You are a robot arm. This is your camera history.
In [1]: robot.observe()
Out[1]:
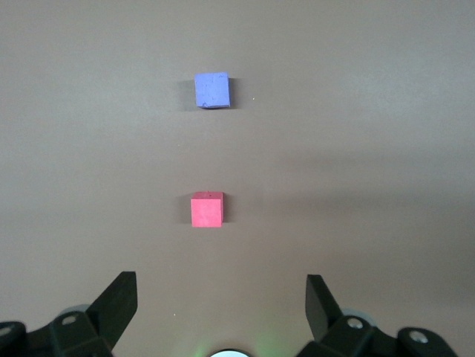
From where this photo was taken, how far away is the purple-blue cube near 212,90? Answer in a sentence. The purple-blue cube near 212,90 sits about 53.2 centimetres away.
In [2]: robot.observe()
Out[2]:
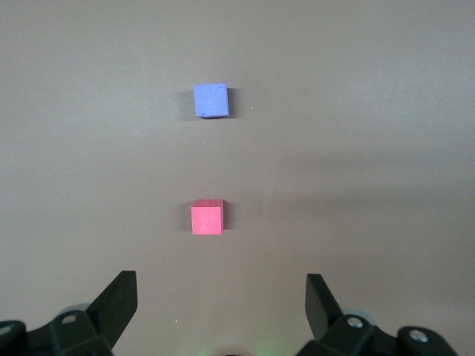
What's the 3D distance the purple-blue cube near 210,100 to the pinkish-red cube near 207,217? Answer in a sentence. The distance is about 23.1 centimetres.
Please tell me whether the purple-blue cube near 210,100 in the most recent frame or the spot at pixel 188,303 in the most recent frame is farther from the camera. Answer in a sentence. The spot at pixel 188,303 in the most recent frame is farther.
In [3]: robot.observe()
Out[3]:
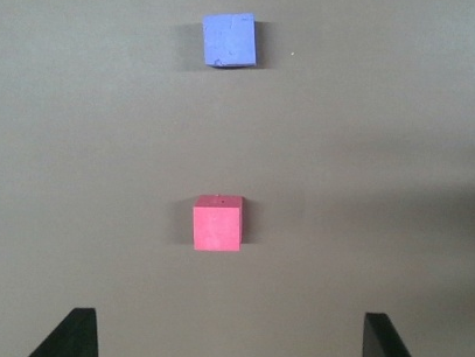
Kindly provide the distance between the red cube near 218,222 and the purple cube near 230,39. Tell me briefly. Straight line: 22.9 centimetres.
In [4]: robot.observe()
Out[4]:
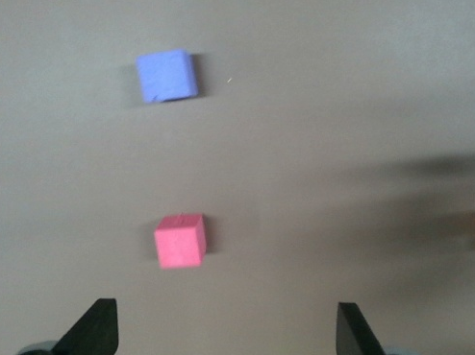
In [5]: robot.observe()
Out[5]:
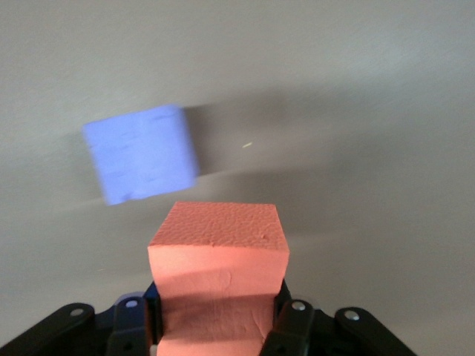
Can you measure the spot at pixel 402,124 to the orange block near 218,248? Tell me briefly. About 23.7 centimetres.
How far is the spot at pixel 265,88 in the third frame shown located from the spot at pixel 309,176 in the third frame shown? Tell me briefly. Somewhere around 13.7 centimetres.
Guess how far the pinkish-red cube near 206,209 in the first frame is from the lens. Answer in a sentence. The depth is 57.6 centimetres.
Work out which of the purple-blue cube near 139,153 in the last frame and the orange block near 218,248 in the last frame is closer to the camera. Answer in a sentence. The orange block is in front.
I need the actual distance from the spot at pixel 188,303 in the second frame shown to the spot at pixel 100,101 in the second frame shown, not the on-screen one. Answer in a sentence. The distance is about 49.9 centimetres.
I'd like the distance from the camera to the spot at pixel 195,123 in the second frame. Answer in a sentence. It's about 61.0 centimetres away.
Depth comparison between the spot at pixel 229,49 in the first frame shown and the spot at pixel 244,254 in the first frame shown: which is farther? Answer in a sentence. I'd go with the spot at pixel 244,254 in the first frame shown.
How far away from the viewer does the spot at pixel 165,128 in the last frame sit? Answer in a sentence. It's about 19.4 centimetres away.
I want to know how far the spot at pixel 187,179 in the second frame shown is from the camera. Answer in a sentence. The spot at pixel 187,179 in the second frame shown sits about 63.2 centimetres away.
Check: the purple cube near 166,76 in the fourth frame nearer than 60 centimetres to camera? Yes.
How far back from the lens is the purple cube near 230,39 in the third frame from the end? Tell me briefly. About 54.1 centimetres from the camera.
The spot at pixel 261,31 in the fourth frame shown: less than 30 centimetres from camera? No.
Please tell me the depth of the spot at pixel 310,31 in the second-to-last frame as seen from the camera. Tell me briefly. About 51.3 centimetres.
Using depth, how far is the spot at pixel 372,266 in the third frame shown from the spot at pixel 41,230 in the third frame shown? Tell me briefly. Estimated: 48.3 centimetres.
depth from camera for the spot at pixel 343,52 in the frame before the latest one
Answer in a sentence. I'd say 51.7 centimetres.
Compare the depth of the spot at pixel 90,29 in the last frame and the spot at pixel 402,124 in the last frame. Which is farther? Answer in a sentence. The more distant is the spot at pixel 402,124 in the last frame.
